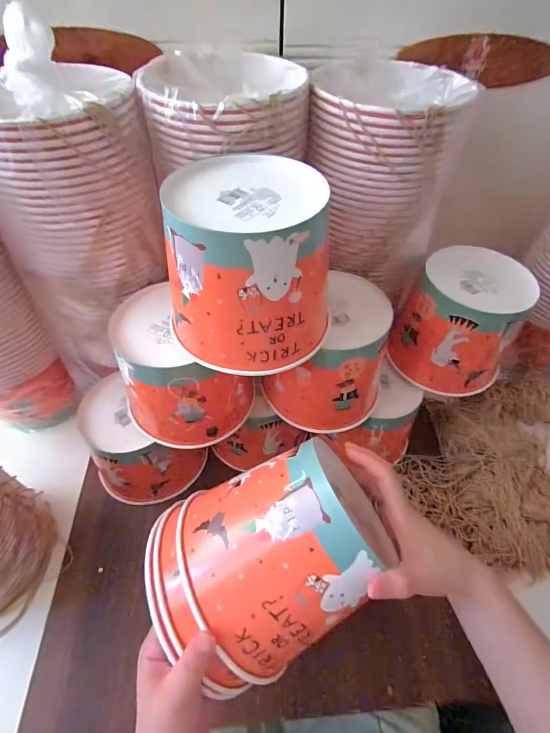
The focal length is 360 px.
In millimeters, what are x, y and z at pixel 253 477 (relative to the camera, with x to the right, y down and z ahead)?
(-19, 98, 322)

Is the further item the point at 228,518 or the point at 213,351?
the point at 213,351

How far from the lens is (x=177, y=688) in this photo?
0.259 m

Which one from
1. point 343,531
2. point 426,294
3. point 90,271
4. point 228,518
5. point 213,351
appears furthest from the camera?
point 426,294

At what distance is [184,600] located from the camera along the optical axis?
278mm

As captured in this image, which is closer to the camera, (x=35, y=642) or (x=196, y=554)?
(x=196, y=554)

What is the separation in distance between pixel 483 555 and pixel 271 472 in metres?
0.360

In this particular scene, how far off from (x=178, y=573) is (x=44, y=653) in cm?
28.9

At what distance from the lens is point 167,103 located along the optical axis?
0.315 metres

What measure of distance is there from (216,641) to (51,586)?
316 mm

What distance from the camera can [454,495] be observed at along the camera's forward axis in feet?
1.705

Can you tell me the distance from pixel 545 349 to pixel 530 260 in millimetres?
152

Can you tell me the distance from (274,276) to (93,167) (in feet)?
0.679

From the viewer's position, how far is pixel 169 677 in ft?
0.853

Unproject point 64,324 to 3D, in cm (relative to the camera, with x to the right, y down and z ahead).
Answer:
(-25.3, -5.1, 43.8)

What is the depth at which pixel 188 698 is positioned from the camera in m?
0.264

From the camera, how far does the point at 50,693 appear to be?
409 mm

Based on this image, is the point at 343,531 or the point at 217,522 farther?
the point at 217,522

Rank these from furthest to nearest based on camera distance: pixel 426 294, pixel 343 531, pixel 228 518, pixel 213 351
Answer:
pixel 426 294 → pixel 213 351 → pixel 228 518 → pixel 343 531

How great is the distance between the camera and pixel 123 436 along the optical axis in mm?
457

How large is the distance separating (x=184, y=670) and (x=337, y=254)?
16.54 inches

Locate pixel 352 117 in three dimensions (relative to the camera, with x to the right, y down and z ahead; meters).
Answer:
(0.072, -0.230, 0.336)

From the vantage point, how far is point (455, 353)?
44.7 centimetres
